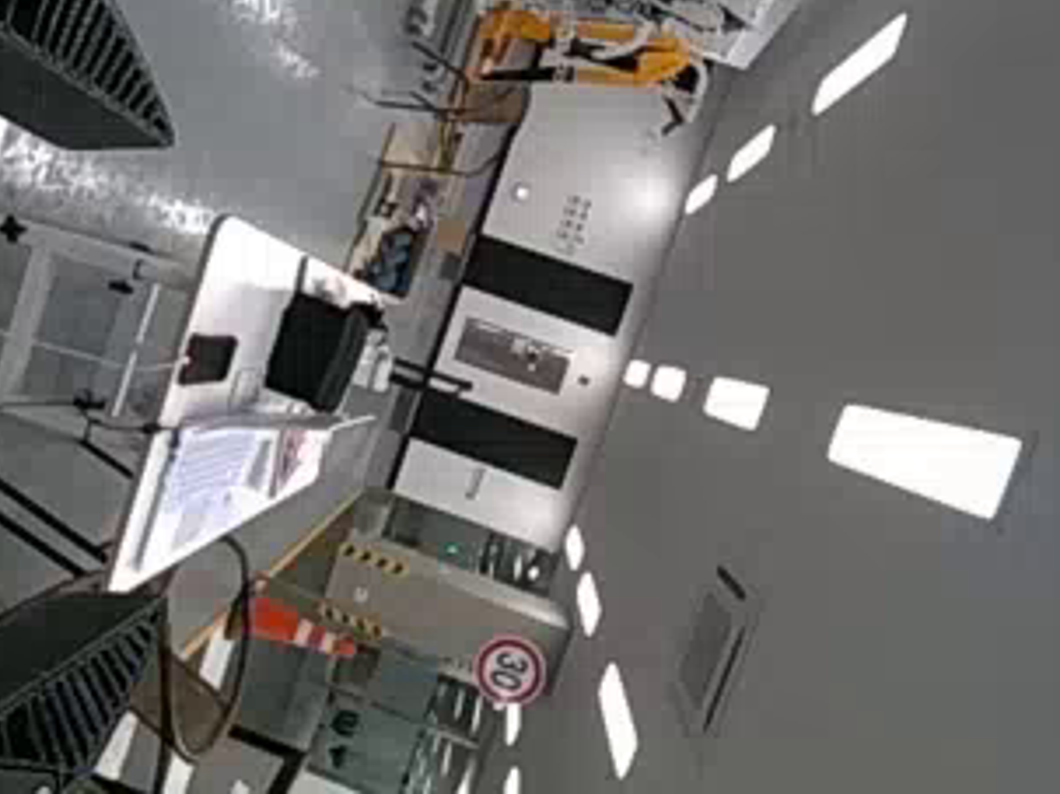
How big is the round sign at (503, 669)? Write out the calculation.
Physical size ≈ 45.1 cm
Endpoints: (477, 669), (543, 669)
Size in the image = 543 - 477 = 66 px
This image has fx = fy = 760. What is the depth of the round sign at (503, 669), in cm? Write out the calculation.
Distance = focal length · physical size / size in the image = 760 · 45.1 / 66 = 519.3 cm
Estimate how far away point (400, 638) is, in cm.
778.9
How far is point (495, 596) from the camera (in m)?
7.895
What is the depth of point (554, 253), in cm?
916.8
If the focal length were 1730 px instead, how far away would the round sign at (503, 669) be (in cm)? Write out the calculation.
Distance = focal length · physical size / size in the image = 1730 · 45.1 / 66 = 1182.2 cm
